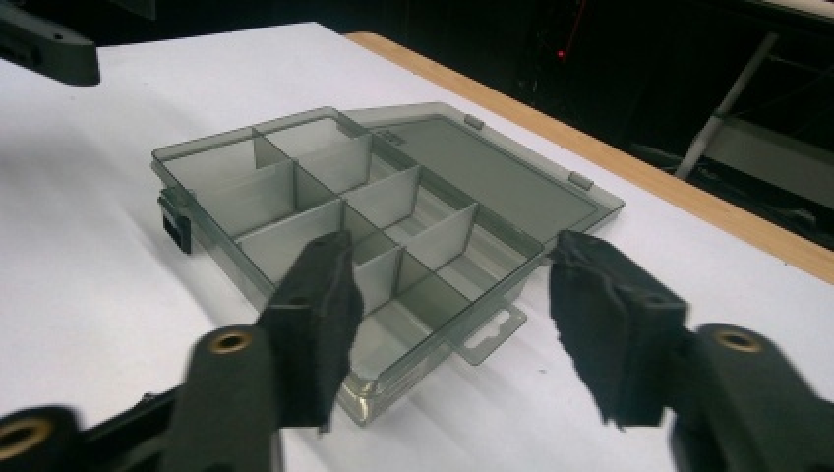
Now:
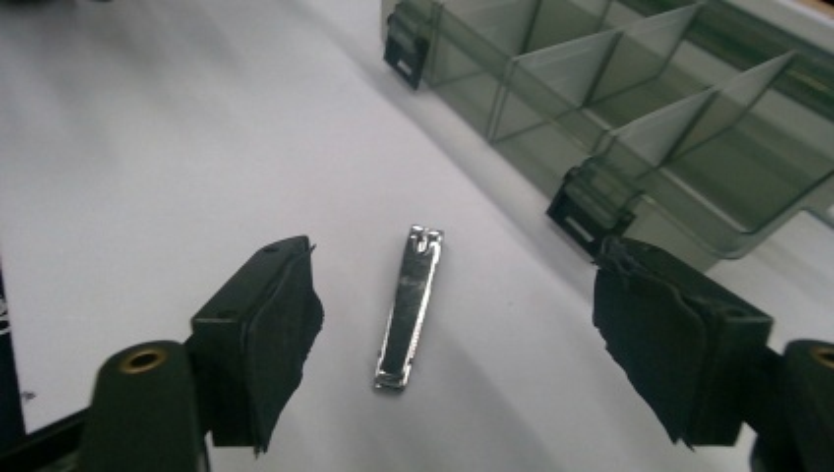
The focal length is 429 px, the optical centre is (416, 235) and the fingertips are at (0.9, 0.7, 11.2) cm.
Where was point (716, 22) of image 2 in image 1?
[432, 179]
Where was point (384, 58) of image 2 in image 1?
[164, 227]
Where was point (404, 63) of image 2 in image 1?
[174, 234]
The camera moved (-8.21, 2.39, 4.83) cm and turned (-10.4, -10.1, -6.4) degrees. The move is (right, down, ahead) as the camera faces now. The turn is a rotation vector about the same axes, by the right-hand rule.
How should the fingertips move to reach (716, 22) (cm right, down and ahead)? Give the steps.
Match in image 1: (432, 179)
Lens distortion: small
With the camera's turn undone = (432, 179) rotated by (10.4, 10.1, 6.4) degrees = (523, 101)
Disparity in x = 523 - 716 = -193 px
Pixels from centre = 523 - 416 = 107 px
Depth = (focal length · move right - pixels from centre · move ahead) / disparity = (429 · (-8.21) - 107 · 4.83) / (-193) = (-3522.09 - 516.81) / (-193) = -4038.9 / (-193) = 20.9 cm
Right of the camera ≈ 14.8 cm
Down from the camera ≈ -10.5 cm
From the fingertips = (right, down, depth) - fingertips = (14.8, -10.5, 20.9) - (0.9, 0.7, 11.2) = (13.9, -11.2, 9.7) cm
Would the fingertips close on that exact spot? no
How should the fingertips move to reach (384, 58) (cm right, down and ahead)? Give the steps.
Match in image 1: (164, 227)
Lens distortion: small
With the camera's turn undone = (164, 227) rotated by (10.4, 10.1, 6.4) degrees = (259, 129)
Disparity in x = 259 - 384 = -125 px
Pixels from centre = 259 - 416 = -157 px
Depth = (focal length · move right - pixels from centre · move ahead) / disparity = (429 · (-8.21) - (-157) · 4.83) / (-125) = (-3522.09 - (-758.31)) / (-125) = -2763.78 / (-125) = 22.1 cm
Right of the camera = (x - centre x) · depth / focal length = (384 - 416) · 22.1 / 429 = -1.6 cm
Down from the camera = (y - centre y) · depth / focal length = (58 - 235) · 22.1 / 429 = -9.1 cm
From the fingertips = (right, down, depth) - fingertips = (-1.6, -9.1, 22.1) - (0.9, 0.7, 11.2) = (-2.5, -9.8, 10.9) cm
Would the fingertips close on that exact spot? no
